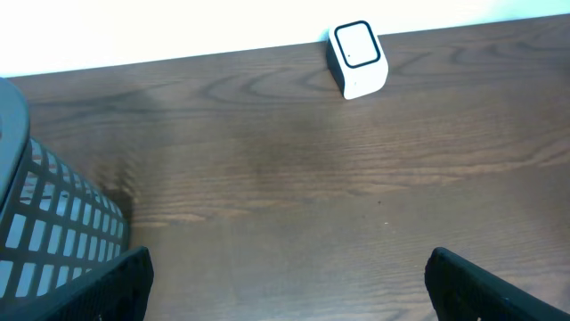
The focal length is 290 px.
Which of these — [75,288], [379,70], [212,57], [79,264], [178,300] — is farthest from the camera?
[212,57]

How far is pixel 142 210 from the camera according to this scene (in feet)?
1.578

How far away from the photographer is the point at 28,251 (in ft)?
0.794

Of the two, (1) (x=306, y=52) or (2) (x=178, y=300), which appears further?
(1) (x=306, y=52)

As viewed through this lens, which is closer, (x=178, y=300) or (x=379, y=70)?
(x=178, y=300)

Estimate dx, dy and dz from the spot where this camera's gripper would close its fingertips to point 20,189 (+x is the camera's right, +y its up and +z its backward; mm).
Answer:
(-218, 10, -139)

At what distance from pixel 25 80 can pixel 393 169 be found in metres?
0.752

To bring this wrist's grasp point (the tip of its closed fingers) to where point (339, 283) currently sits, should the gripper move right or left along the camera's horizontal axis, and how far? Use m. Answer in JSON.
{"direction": "right", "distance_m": 0.081}

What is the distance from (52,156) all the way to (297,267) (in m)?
0.342

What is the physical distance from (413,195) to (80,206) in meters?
0.478

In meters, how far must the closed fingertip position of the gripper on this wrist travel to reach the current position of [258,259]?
0.378

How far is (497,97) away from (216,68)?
573 millimetres

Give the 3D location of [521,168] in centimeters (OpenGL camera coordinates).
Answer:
(42.0, -1.5, -51.3)

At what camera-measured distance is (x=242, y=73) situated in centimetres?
59.7

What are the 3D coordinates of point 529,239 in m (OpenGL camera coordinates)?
(0.393, -0.127, -0.464)

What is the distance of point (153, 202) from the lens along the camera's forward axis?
1.596ft

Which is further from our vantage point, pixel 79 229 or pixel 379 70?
pixel 379 70

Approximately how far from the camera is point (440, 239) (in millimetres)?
464

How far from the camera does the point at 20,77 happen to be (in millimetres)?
592

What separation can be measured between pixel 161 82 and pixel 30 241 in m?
0.414

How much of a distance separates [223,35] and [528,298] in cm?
62.0

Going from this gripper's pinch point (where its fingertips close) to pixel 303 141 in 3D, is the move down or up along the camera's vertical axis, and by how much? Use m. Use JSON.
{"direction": "up", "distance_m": 0.069}

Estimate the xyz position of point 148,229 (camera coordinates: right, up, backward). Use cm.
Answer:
(-22.6, -11.2, -46.9)

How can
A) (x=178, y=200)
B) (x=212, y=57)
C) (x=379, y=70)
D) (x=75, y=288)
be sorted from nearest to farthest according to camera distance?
(x=75, y=288), (x=178, y=200), (x=379, y=70), (x=212, y=57)

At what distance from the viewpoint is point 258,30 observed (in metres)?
0.585

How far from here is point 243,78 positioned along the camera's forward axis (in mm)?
592

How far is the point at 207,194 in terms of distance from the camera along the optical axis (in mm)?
493
